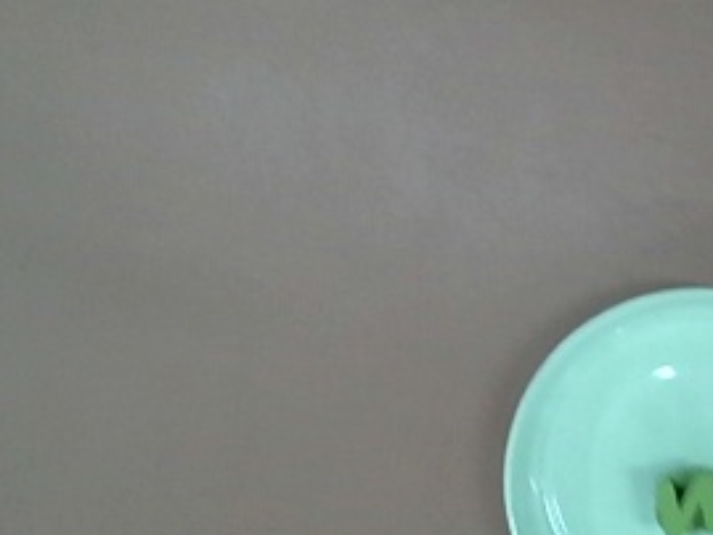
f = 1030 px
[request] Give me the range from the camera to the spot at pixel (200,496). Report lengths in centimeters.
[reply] Roughly 61.4 cm.
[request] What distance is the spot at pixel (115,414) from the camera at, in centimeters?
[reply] Roughly 63.2 cm.
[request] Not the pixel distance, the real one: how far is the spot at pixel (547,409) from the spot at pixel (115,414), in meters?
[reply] Roughly 0.259 m.
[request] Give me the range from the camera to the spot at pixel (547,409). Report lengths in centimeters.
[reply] Roughly 52.8 cm.
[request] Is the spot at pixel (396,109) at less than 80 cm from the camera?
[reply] Yes.
